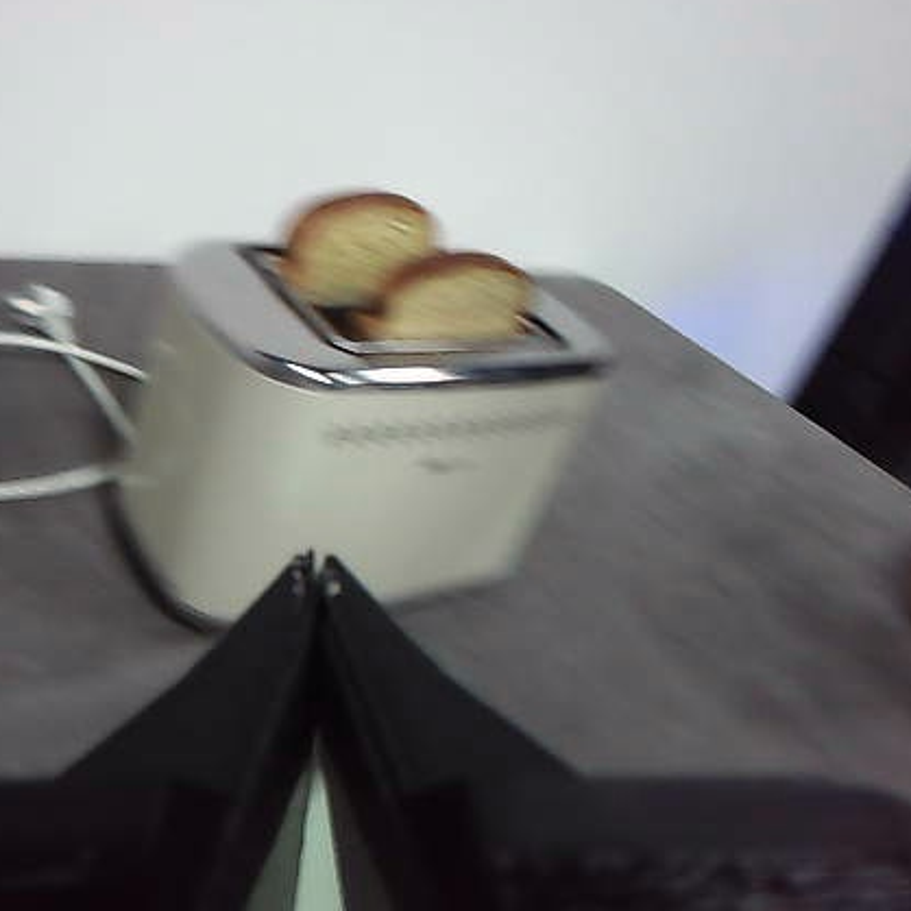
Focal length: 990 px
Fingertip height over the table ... 30.2cm
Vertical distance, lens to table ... 38.8cm
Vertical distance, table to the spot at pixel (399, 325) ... 19.3cm
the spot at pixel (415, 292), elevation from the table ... 21.2cm
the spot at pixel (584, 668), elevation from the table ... 0.0cm
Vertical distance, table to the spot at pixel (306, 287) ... 18.1cm
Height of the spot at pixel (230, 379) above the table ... 16.0cm
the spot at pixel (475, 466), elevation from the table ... 12.1cm
